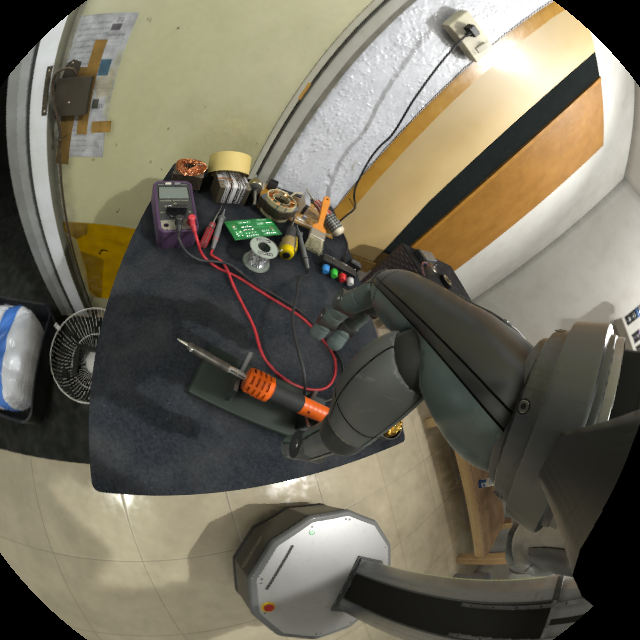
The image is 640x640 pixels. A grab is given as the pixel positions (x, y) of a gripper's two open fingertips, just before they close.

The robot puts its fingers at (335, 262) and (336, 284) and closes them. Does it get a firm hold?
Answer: Yes

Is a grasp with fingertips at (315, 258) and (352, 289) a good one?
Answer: Yes

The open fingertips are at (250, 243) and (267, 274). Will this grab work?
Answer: Yes

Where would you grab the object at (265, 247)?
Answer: [[239, 249], [276, 268]]

